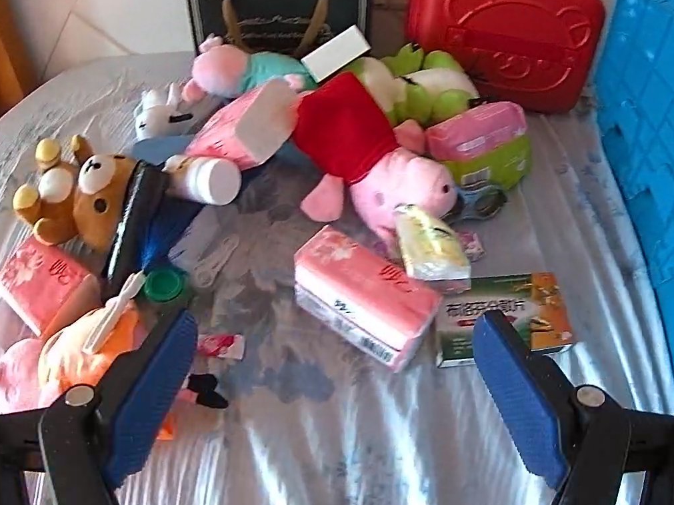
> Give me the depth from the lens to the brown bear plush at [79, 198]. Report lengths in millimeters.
approximately 369 millimeters
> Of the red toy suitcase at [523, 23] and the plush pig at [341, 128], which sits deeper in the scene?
the red toy suitcase
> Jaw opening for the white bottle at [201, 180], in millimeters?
approximately 42 millimeters
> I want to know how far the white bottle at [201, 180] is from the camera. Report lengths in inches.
approximately 14.3 inches
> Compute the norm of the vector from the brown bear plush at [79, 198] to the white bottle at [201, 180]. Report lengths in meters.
approximately 0.143 meters
